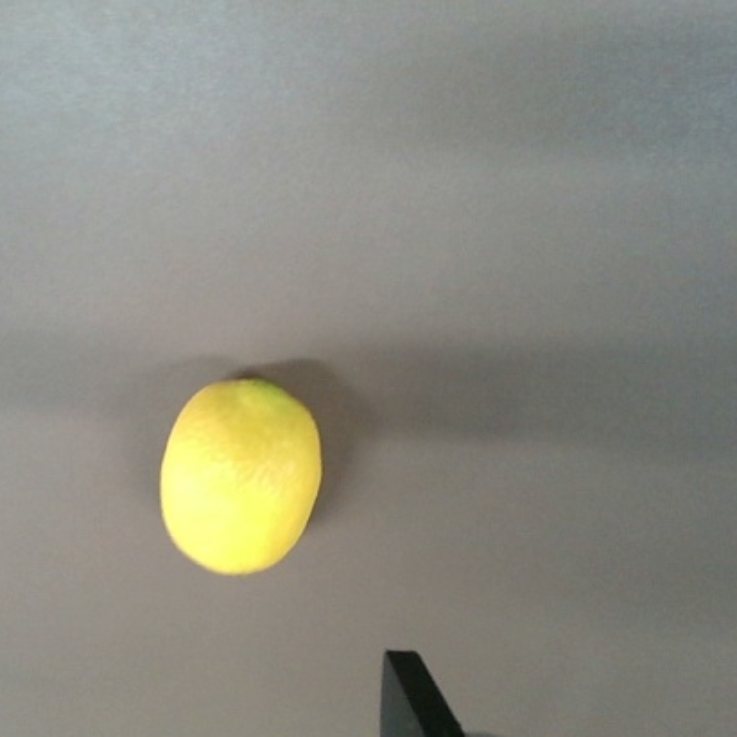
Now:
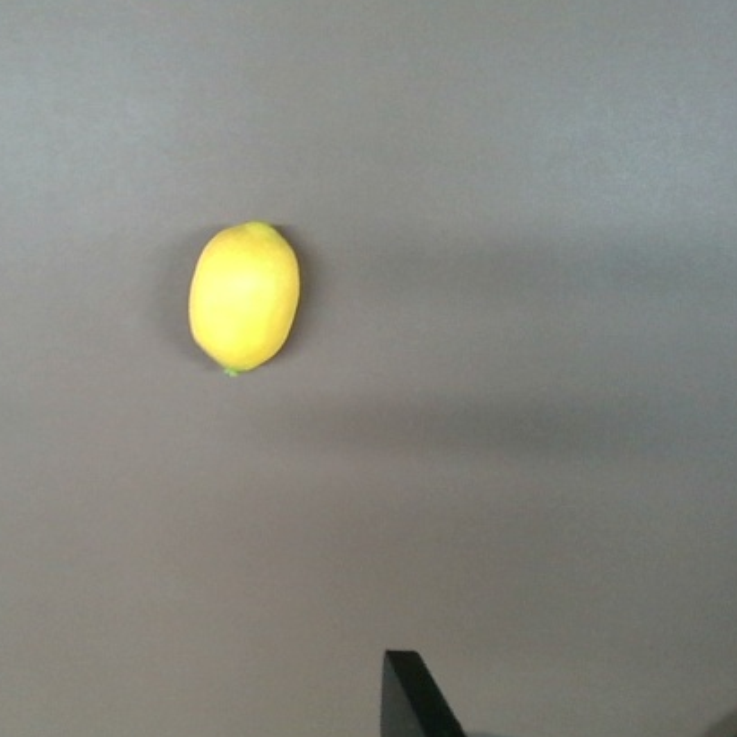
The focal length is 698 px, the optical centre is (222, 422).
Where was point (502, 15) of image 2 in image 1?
[688, 41]
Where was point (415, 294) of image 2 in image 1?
[501, 464]
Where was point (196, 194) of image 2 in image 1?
[177, 319]
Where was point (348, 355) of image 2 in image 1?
[398, 535]
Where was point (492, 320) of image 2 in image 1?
[618, 503]
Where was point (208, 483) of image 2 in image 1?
[211, 663]
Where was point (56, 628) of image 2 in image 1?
out of view
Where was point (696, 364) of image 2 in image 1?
out of view
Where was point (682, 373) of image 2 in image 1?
out of view
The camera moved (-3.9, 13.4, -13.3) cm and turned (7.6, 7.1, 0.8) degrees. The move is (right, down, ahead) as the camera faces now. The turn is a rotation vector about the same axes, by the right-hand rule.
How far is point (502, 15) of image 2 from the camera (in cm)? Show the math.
Same point in image 1: (688, 41)
Lens distortion: small
Corrected for the turn = (688, 41) rotated by (-7.6, -7.1, -0.8) degrees = (546, 169)
Disparity in y = 169 − 15 = 154 px
Pixels from centre = 169 − 422 = -253 px
Depth = (focal length × move down − pixels from centre × move ahead) / disparity = (698 × 13.4 − (-253) × (-13.3)) / 154 = (9353.2 − 3364.9) / 154 = 5988.3 / 154 = 38.9 cm
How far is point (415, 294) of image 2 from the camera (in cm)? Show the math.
Same point in image 1: (501, 464)
Lens distortion: small
Corrected for the turn = (501, 464) rotated by (-7.6, -7.1, -0.8) degrees = (410, 551)
Disparity in y = 551 − 294 = 257 px
Pixels from centre = 551 − 422 = 129 px
Depth = (focal length × move down − pixels from centre × move ahead) / disparity = (698 × 13.4 − 129 × (-13.3)) / 257 = (9353.2 − (-1715.7)) / 257 = 11068.9 / 257 = 43.1 cm
